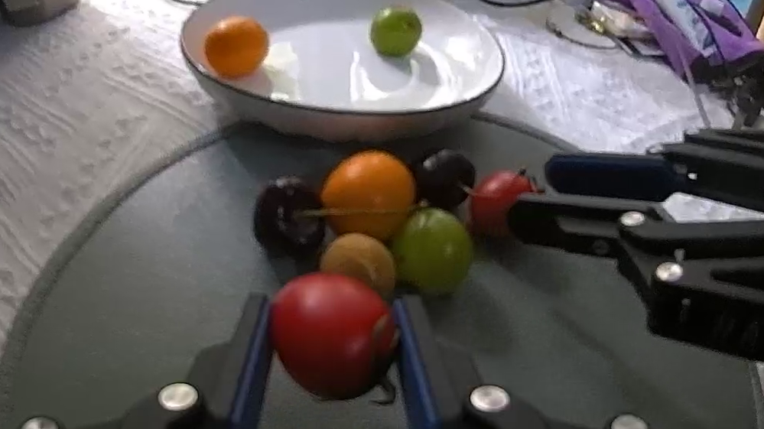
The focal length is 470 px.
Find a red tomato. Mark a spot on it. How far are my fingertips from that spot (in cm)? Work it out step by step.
Where the fingertips would meet: pixel (327, 315), depth ≈ 13.1 cm
Red tomato: pixel (329, 333), depth ≈ 10.2 cm
Ahead = object depth - fingertip depth = 10.2 - 13.1 = -2.9 cm
Right of the fingertips ≈ 0.0 cm
Down from the fingertips ≈ -0.4 cm
Distance = √(ahead² + right² + down²) = √((-2.9)² + 0.0² + (-0.4)²) = 2.9 cm
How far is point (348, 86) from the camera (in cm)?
24.5
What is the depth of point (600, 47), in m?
0.337
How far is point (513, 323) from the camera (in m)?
0.157
